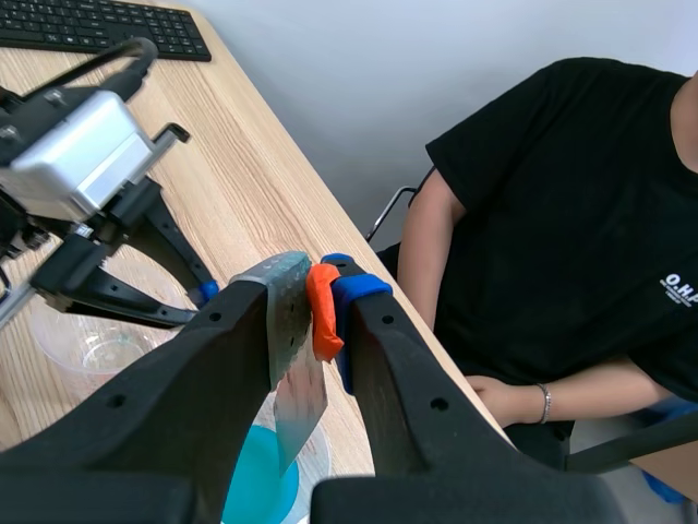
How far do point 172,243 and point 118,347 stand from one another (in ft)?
0.665

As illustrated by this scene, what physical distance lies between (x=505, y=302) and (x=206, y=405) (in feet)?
2.079

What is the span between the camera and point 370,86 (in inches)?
32.17

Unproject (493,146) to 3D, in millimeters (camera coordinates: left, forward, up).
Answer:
(-209, 646, 171)

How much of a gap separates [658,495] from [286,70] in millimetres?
1934

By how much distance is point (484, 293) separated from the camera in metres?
0.667

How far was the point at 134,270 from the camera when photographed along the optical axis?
41.0 centimetres

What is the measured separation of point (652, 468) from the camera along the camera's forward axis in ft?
3.635

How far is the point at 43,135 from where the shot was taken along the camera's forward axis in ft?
0.450

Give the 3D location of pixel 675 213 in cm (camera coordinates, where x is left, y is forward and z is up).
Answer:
(-41.5, 54.6, 6.0)

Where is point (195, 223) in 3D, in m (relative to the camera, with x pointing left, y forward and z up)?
(0.180, 0.481, 0.041)

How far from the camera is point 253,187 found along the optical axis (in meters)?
0.551

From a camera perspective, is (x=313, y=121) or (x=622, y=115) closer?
(x=622, y=115)

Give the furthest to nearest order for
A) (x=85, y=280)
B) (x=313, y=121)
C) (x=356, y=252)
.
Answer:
(x=313, y=121) → (x=356, y=252) → (x=85, y=280)

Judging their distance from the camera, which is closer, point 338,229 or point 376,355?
point 376,355

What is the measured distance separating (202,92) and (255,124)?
0.091 metres

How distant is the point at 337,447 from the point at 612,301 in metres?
0.452

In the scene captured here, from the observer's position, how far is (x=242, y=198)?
53.2 cm

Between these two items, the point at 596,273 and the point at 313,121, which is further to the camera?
the point at 313,121

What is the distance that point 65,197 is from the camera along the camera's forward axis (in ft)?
0.454

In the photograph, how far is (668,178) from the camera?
1.784ft

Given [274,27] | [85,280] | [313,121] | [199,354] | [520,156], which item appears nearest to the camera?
[199,354]

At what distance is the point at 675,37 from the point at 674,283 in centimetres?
44.3
